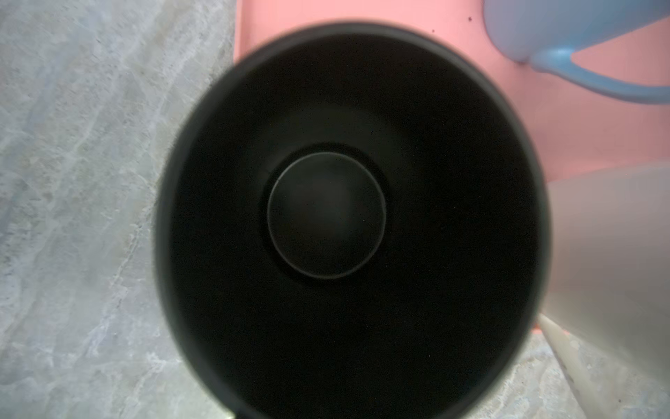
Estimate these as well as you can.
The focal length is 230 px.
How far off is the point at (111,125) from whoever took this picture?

12.9 cm

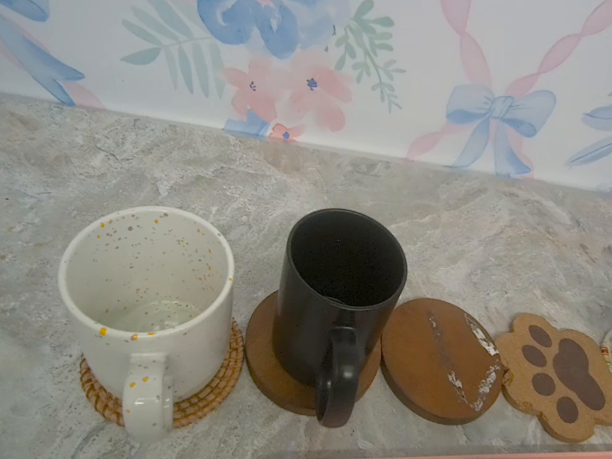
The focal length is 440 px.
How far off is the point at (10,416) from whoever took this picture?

29.7 cm

